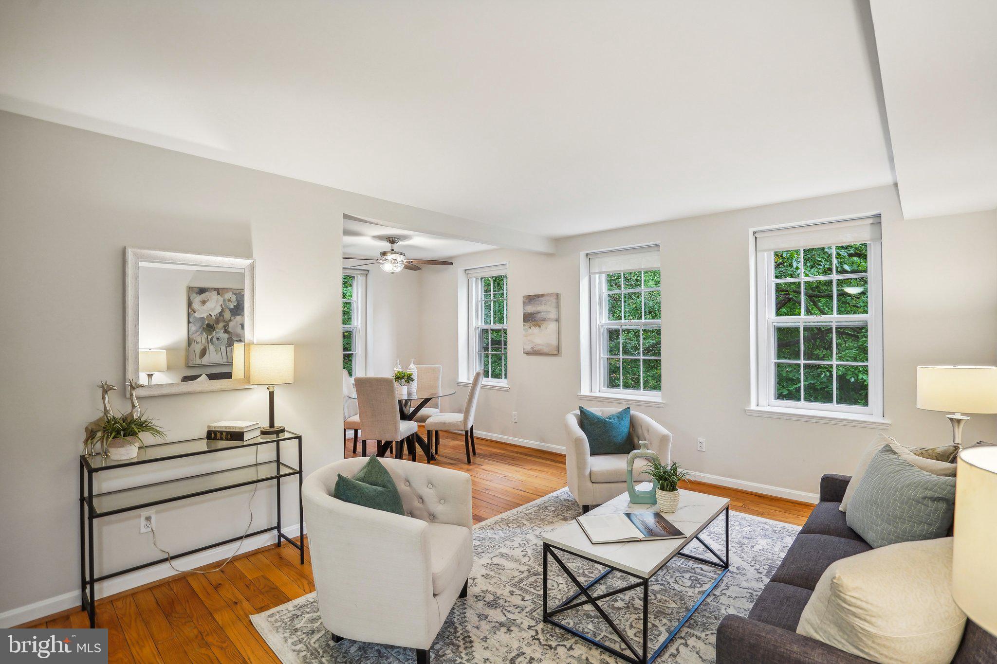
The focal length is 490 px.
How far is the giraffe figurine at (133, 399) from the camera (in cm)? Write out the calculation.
Opposite edges: (135, 381), (132, 418)
Actual size: about 19.0 cm
Size in pixels = sqrt((135 - 132)^2 + (418 - 381)^2) = 37 px
Distance from the camera = focal length * actual size / size in pixels = 490 * 19.0 / 37 = 251.6 cm
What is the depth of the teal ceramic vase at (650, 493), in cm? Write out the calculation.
Opposite edges: (644, 440), (641, 504)
Actual size: about 33.6 cm
Size in pixels = sqrt((644 - 641)^2 + (504 - 440)^2) = 64 px
Distance from the camera = focal length * actual size / size in pixels = 490 * 33.6 / 64 = 257.2 cm
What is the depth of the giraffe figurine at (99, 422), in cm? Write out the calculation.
Opposite edges: (108, 383), (90, 455)
Actual size: about 37.2 cm
Size in pixels = sqrt((108 - 90)^2 + (455 - 383)^2) = 74 px
Distance from the camera = focal length * actual size / size in pixels = 490 * 37.2 / 74 = 246.3 cm
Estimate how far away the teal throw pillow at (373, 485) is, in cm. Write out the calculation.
Opposite edges: (333, 494), (399, 494)
Actual size: about 28.8 cm
Size in pixels = 399 - 333 = 66 px
Distance from the camera = focal length * actual size / size in pixels = 490 * 28.8 / 66 = 213.8 cm
